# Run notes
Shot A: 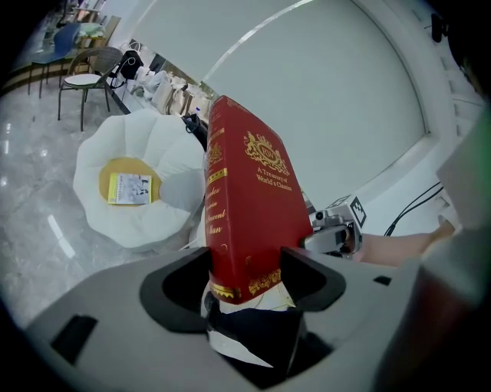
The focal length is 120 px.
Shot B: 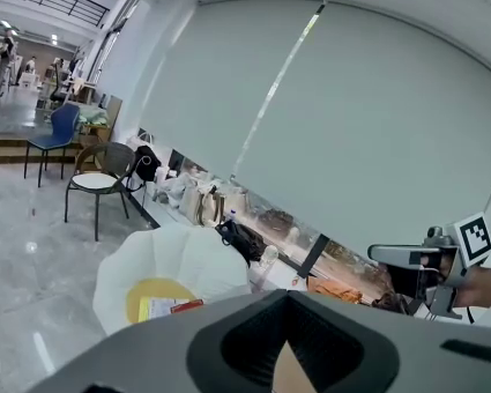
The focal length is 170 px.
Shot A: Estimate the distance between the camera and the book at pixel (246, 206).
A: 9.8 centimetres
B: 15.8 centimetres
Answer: A
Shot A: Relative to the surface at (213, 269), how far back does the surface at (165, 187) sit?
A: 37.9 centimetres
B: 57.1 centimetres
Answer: B
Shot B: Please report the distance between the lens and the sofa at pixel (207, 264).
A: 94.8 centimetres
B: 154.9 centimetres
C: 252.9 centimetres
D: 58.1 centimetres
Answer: A
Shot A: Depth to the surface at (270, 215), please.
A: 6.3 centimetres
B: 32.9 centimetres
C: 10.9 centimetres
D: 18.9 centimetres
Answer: C
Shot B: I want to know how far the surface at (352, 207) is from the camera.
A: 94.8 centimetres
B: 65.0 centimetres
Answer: A
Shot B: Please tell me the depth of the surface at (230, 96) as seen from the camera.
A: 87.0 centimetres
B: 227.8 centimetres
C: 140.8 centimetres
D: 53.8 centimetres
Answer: C
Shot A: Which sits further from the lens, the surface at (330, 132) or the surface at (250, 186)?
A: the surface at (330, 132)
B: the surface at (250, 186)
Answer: A
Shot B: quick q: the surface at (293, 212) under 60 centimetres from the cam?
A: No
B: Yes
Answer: A
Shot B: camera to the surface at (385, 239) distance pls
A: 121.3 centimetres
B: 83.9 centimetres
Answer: B
